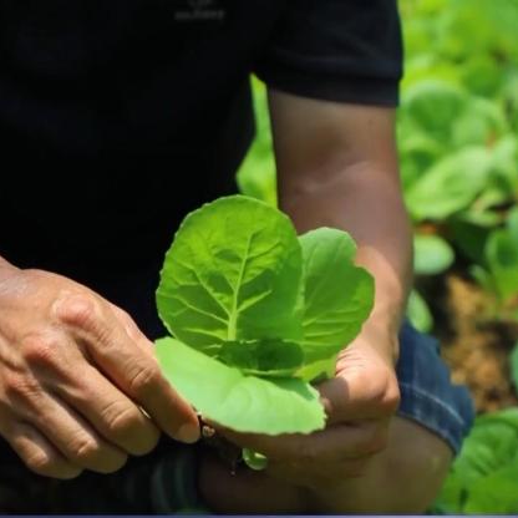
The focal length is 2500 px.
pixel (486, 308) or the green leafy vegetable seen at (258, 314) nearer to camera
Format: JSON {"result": "green leafy vegetable seen at (258, 314)"}
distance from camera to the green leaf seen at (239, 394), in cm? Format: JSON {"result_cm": 158.2}
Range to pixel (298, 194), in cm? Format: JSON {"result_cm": 197.5}
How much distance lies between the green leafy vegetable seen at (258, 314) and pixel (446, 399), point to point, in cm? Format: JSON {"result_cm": 40.6}
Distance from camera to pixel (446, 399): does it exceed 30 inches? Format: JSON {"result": true}
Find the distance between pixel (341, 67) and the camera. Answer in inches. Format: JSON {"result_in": 76.9}
